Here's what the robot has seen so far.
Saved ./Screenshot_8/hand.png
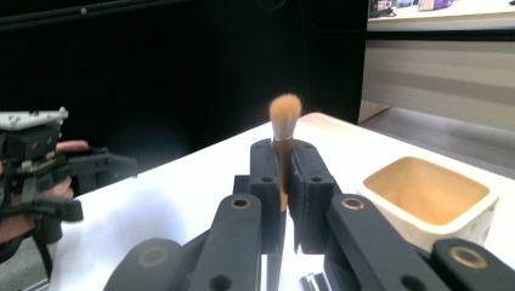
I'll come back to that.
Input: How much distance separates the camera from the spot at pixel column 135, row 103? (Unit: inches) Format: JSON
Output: {"value_in": 44.2}
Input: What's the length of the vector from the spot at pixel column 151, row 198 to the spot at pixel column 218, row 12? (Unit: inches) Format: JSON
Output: {"value_in": 40.9}
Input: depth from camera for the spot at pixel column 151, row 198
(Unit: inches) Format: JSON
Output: {"value_in": 17.9}
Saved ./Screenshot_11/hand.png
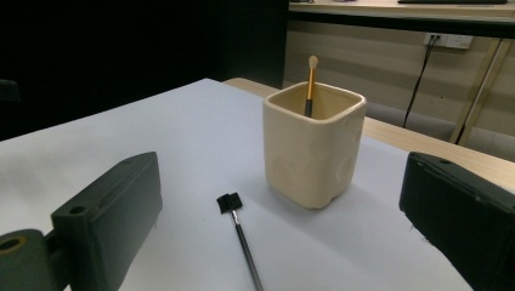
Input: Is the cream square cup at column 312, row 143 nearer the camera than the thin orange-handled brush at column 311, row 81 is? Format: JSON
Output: {"value": true}
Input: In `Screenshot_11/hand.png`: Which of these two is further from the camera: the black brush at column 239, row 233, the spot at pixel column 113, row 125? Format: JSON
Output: {"value": "spot at pixel column 113, row 125"}
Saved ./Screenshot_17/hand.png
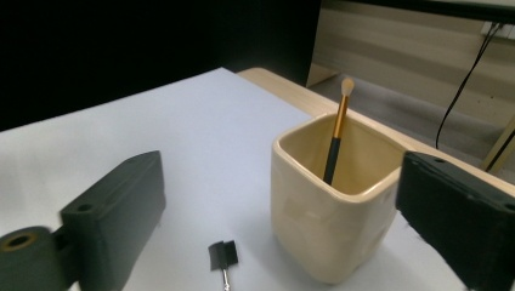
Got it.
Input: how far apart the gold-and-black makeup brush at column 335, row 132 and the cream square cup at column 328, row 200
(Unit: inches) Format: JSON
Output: {"value_in": 3.1}
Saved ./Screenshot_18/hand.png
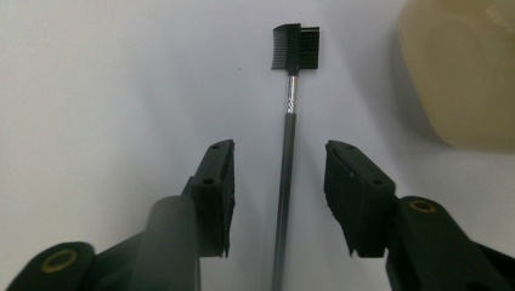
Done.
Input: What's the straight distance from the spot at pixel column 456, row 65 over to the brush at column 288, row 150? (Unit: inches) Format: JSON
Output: {"value_in": 3.2}
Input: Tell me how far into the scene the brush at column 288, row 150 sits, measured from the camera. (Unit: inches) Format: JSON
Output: {"value_in": 5.6}
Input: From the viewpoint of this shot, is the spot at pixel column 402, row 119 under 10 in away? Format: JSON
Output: {"value": true}
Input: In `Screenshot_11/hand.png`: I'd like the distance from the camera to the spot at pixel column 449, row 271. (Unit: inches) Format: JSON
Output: {"value_in": 8.6}
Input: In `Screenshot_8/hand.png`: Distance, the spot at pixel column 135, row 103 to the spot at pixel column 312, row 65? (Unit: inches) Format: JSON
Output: {"value_in": 37.1}
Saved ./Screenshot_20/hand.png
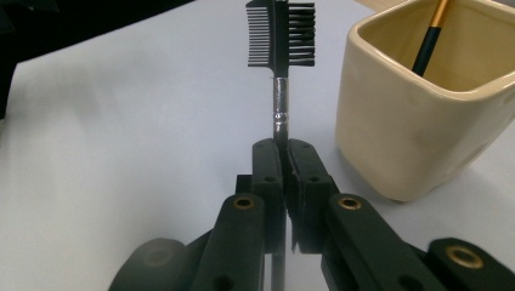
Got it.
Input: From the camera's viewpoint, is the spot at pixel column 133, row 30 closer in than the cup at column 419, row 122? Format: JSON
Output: {"value": false}
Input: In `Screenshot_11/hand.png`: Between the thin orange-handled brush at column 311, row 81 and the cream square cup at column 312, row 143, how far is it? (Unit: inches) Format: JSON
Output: {"value_in": 3.7}
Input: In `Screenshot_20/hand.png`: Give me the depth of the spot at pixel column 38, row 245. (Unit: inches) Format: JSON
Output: {"value_in": 8.8}
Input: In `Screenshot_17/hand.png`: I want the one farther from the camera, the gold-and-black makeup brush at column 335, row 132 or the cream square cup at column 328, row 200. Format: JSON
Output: {"value": "gold-and-black makeup brush"}
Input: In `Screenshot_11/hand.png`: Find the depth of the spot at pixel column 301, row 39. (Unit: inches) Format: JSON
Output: {"value_in": 63.7}
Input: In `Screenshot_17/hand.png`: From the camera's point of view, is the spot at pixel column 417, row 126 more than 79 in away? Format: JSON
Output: {"value": false}
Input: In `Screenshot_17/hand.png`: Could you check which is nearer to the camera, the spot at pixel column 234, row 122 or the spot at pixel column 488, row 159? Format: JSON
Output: {"value": "spot at pixel column 234, row 122"}
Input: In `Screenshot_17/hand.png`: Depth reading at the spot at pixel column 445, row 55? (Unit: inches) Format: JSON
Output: {"value_in": 45.1}
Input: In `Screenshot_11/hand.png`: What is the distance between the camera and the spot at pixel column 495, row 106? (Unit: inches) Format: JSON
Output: {"value_in": 45.2}
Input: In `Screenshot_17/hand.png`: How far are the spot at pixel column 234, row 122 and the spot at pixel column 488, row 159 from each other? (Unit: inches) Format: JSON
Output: {"value_in": 54.5}
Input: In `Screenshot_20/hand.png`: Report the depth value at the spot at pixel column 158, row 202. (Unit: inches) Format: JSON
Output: {"value_in": 9.0}
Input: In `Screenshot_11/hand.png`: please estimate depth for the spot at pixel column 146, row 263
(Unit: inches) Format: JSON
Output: {"value_in": 9.4}
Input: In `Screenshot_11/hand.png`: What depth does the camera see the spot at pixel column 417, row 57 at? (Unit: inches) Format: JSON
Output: {"value_in": 49.1}
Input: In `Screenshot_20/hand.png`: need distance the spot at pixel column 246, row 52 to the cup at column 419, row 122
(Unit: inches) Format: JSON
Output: {"value_in": 10.3}
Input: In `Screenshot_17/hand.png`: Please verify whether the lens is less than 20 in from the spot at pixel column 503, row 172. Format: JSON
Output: {"value": false}
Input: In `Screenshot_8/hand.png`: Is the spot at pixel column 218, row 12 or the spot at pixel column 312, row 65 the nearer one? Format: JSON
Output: {"value": "spot at pixel column 218, row 12"}
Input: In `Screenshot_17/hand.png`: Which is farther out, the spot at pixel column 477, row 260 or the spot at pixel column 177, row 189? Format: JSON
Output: {"value": "spot at pixel column 177, row 189"}
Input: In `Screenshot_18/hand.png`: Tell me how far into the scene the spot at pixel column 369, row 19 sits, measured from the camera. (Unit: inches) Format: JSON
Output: {"value_in": 5.6}
